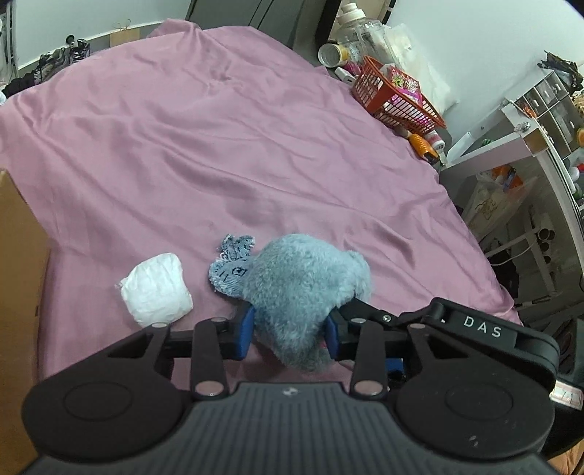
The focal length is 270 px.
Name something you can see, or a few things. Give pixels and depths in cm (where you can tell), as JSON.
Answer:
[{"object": "cardboard box", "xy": [18, 311]}, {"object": "grey-blue plush toy", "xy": [303, 289], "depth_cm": 14.0}, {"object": "pink bedsheet", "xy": [219, 146], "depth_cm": 24.2}, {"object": "red basket", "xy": [398, 99], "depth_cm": 40.3}]

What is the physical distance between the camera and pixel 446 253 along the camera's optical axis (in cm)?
32.4

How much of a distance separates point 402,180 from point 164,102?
0.323 m

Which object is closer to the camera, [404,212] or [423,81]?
[404,212]

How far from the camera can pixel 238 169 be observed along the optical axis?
0.789 ft

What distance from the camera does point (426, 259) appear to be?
301mm

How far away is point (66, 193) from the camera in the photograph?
0.531 feet

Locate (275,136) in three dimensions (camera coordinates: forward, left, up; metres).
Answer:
(0.280, 0.015, 0.117)

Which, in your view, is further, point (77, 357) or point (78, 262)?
point (78, 262)

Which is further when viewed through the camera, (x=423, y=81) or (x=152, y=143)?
(x=423, y=81)

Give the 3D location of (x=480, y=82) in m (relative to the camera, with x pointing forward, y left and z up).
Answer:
(0.558, -0.580, 0.491)

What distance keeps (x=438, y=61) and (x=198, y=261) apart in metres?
0.886

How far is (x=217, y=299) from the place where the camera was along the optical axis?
0.187 meters

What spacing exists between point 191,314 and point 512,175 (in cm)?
83.1

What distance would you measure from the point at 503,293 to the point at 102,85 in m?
0.703

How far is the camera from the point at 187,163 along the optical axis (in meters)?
0.220

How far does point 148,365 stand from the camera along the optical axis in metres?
0.065

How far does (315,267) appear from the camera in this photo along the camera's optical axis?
0.145m
